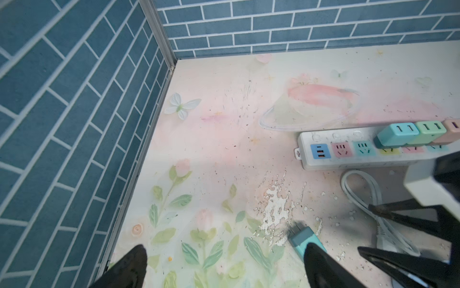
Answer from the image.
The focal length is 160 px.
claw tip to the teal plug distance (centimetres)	25
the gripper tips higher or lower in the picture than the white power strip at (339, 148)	lower
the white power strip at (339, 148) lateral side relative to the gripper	right
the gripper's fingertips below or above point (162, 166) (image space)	below
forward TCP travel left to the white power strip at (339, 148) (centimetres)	25
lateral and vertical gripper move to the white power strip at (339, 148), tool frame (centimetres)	24 to the right, then 6 down
